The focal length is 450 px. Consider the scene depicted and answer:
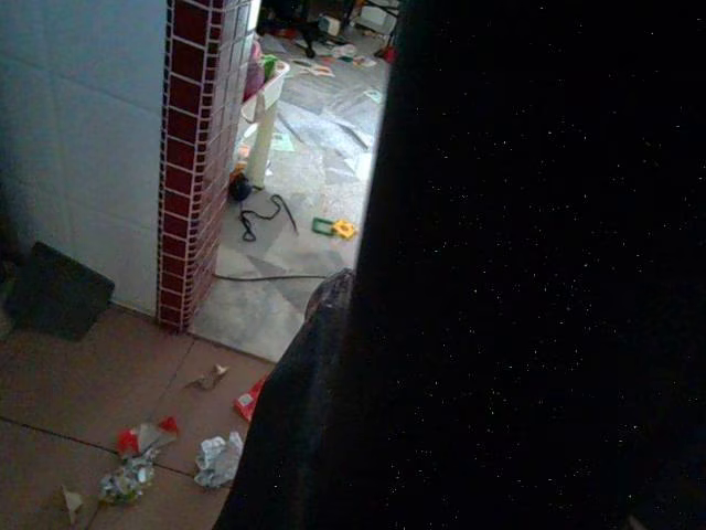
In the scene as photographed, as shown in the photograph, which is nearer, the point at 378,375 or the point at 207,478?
the point at 378,375

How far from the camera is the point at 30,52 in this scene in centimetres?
65.6

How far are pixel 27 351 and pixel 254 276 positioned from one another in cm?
49.8

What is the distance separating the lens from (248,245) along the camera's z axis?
124.9 cm

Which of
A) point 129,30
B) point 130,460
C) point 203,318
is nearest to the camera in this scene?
point 129,30

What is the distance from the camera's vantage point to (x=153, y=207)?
792mm

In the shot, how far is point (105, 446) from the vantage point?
2.555ft

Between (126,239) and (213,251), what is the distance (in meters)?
0.180

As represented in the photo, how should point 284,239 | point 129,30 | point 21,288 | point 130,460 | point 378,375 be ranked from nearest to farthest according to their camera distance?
1. point 378,375
2. point 129,30
3. point 130,460
4. point 21,288
5. point 284,239

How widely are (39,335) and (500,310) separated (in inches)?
41.58

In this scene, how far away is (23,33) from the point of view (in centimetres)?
63.8

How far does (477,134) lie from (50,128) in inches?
34.37

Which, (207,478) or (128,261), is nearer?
(207,478)

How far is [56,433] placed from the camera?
2.532 feet

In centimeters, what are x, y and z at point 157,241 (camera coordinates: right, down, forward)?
(-37.0, -3.2, 84.1)

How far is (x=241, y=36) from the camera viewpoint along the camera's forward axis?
26.72 inches

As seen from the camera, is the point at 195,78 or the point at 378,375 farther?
the point at 195,78

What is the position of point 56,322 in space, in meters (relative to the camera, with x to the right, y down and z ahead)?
(-0.596, 0.129, 0.898)

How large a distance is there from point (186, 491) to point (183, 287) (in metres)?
0.367

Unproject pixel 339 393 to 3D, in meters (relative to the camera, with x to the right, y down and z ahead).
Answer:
(-0.002, 0.019, 0.063)

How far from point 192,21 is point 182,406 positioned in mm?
671

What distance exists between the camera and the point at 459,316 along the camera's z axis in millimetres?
55

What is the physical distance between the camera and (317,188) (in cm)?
155.9
